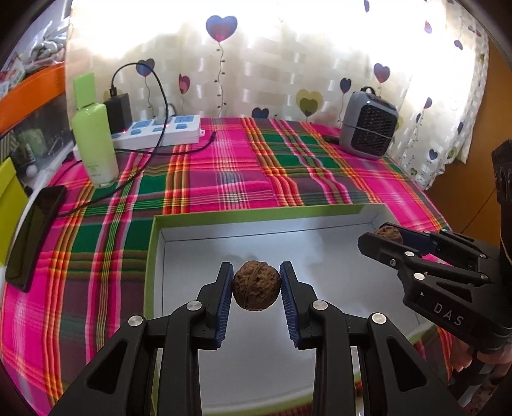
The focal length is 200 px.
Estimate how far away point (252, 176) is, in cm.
24.8
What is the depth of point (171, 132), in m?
0.270
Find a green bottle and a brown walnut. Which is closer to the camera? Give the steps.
Green bottle: pixel (94, 140), depth: about 16.1 cm
Brown walnut: pixel (256, 285), depth: about 10.3 cm
Compare the depths: 10.3 < 16.1
Closer to the camera: brown walnut
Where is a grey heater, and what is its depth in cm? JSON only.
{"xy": [367, 127], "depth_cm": 29.6}
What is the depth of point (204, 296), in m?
0.086
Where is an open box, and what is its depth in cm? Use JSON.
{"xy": [153, 250], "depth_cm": 13.4}
